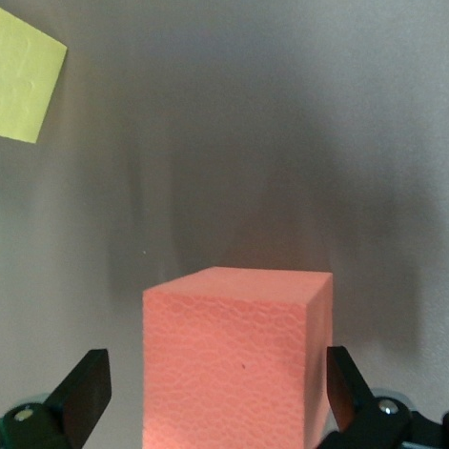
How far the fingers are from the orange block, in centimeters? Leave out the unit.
5.1

